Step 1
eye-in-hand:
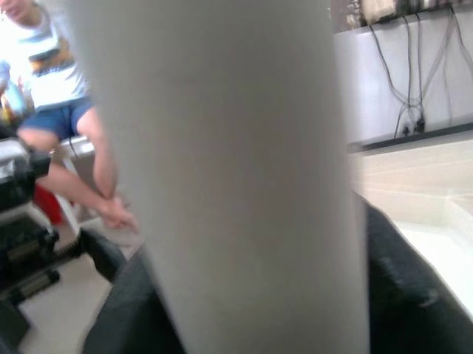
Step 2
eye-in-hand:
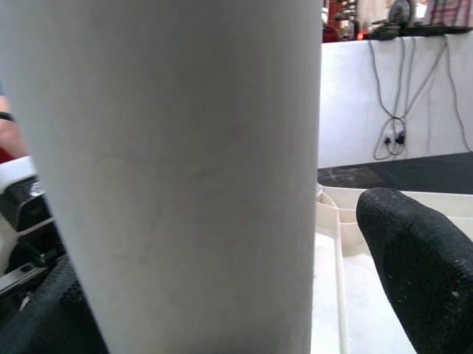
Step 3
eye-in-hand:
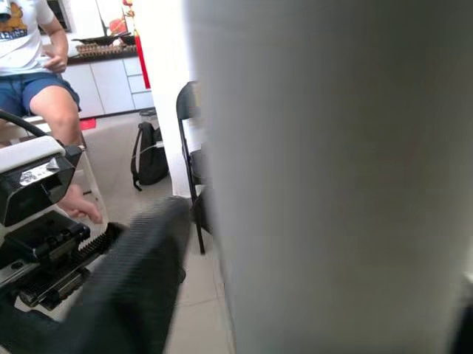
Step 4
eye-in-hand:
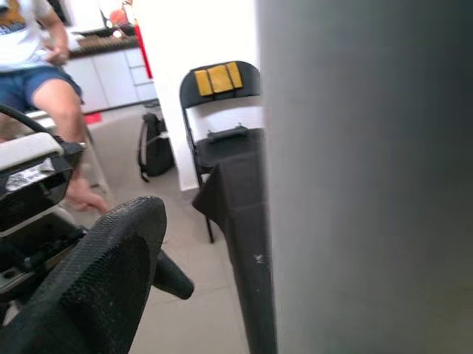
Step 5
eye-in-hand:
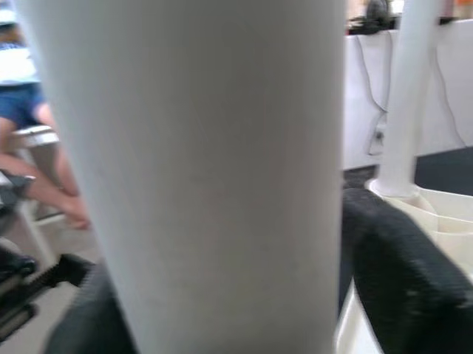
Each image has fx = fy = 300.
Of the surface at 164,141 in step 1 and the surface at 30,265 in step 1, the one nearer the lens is the surface at 164,141 in step 1.
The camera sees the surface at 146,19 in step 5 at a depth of 4.6 centimeters.
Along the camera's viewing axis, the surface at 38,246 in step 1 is 21.5 centimeters out.
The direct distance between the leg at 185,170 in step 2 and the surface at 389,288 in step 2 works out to 6.4 centimeters.
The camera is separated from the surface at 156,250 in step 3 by 6.8 centimeters.
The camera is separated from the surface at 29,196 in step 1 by 21.0 centimeters.
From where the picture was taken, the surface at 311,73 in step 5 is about 5.1 centimeters away.
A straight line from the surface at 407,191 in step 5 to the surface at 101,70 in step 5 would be 35.7 centimeters long.
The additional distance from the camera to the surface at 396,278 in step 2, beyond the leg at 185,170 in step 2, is 2.4 centimeters.
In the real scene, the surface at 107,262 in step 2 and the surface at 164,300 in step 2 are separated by 1.3 centimeters, point to point.
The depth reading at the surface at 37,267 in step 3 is 18.4 centimeters.
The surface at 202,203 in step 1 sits 5.7 centimeters from the camera.
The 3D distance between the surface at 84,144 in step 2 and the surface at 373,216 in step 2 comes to 7.7 centimeters.
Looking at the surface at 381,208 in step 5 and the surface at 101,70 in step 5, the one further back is the surface at 381,208 in step 5.
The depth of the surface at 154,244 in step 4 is 8.7 centimeters.
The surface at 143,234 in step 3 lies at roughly 7.0 centimeters from the camera.
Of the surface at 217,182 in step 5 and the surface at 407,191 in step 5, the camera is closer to the surface at 217,182 in step 5.
